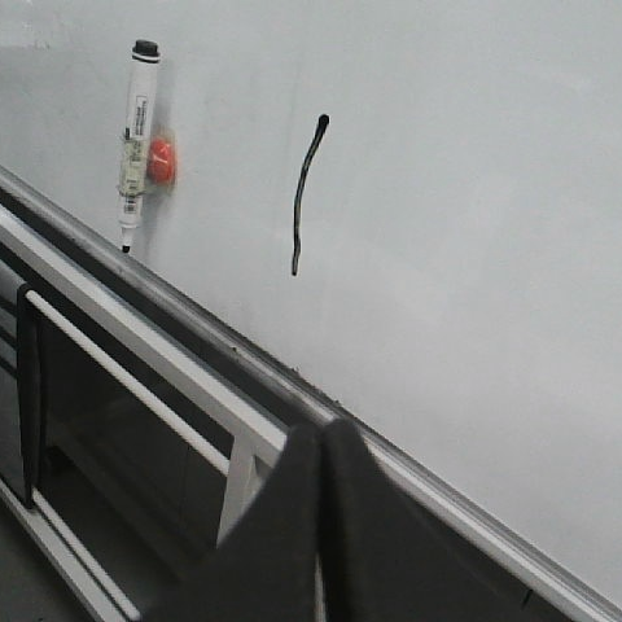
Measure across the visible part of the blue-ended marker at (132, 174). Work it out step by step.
Actual size ~ 13.4 cm
Endpoints: (124, 252), (147, 42)
Size in the image = sqrt((147 - 124)**2 + (252 - 42)**2) = 211 px
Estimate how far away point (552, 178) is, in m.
0.243
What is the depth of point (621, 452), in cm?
25.1
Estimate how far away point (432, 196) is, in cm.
27.9
